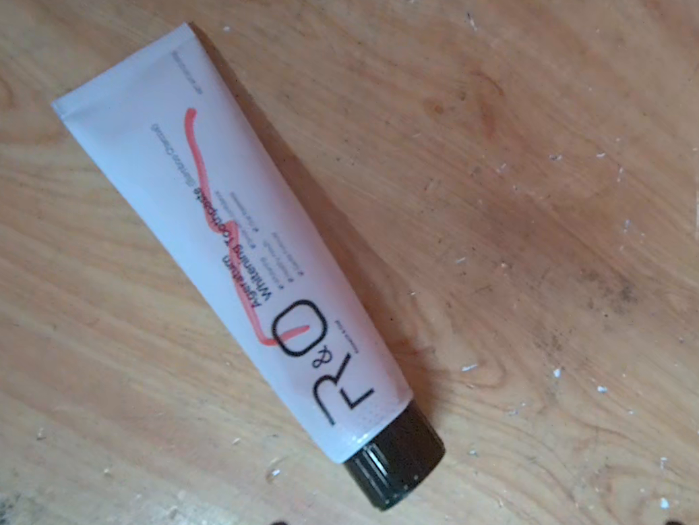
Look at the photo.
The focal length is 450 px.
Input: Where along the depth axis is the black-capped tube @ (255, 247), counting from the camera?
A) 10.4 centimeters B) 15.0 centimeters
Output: B)
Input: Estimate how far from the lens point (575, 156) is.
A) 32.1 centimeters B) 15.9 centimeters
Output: B)
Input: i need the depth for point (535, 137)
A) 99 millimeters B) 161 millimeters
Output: B)
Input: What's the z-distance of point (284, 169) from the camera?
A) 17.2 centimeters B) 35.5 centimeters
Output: A)
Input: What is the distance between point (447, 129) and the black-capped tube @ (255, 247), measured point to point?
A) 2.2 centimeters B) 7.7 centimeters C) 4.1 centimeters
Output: B)
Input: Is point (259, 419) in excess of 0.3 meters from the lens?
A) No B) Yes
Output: A)
